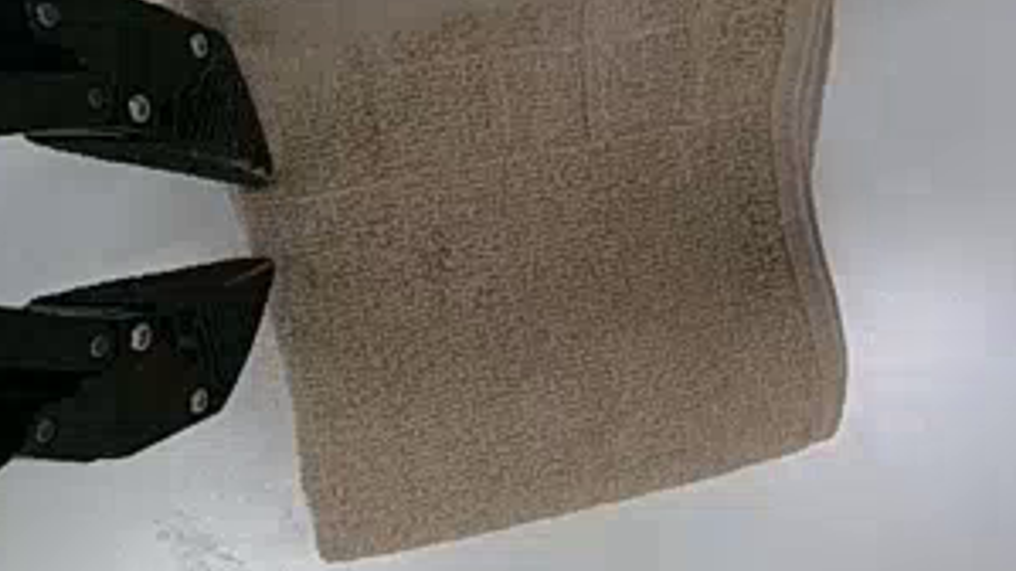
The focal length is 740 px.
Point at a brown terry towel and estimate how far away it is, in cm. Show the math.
Position in the image: (531, 42)
Endpoints: (253, 243), (813, 131)
Size in the image = √((813 - 253)² + (243 - 131)²) = 571 px
Physical size ≈ 17.7 cm
Distance = focal length × physical size / size in the image = 740 × 17.7 / 571 = 22.9 cm
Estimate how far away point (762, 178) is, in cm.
23.8
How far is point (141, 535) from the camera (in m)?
0.251
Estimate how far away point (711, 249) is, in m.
0.239
